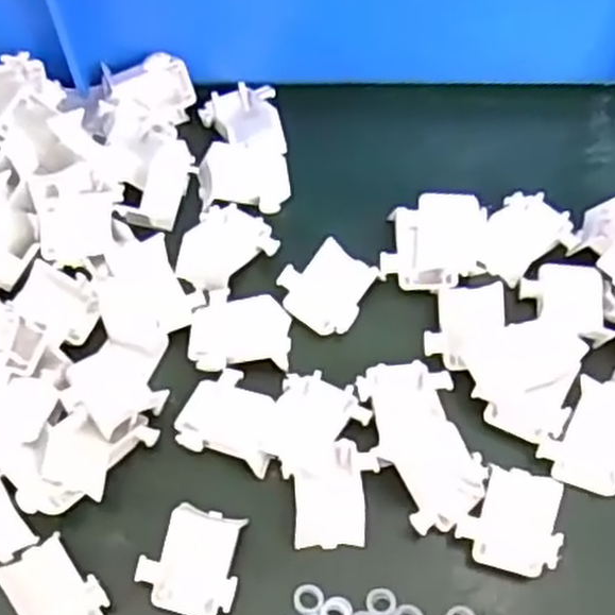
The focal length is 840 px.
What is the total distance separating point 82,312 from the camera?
0.290 metres

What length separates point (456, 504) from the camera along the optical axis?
0.255m

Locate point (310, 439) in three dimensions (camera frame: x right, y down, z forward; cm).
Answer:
(0.1, 4.2, 26.6)

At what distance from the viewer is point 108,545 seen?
0.253 meters

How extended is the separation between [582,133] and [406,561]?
7.30 inches

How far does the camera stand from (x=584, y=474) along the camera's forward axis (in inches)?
10.44

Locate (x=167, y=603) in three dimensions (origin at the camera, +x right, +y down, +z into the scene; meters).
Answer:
(-0.041, 0.087, 0.238)

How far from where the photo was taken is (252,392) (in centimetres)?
27.3

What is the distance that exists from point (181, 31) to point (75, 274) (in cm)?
10.6

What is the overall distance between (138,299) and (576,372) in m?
0.147

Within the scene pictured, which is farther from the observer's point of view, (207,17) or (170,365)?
(207,17)

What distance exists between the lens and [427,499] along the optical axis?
0.256 m

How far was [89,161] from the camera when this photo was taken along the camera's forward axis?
0.295m

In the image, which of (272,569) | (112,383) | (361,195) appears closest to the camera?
(272,569)

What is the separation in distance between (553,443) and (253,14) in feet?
0.641

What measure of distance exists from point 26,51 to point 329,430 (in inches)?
7.21

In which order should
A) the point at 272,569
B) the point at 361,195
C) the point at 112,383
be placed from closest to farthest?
the point at 272,569
the point at 112,383
the point at 361,195

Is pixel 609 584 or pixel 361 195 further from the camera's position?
pixel 361 195

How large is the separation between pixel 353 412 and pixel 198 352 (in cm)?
5.7

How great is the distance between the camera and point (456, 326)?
11.27 inches

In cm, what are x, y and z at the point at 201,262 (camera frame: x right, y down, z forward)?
(-3.8, -1.6, 30.3)

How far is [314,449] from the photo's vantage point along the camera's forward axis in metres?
0.264

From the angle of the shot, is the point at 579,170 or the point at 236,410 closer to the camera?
the point at 236,410
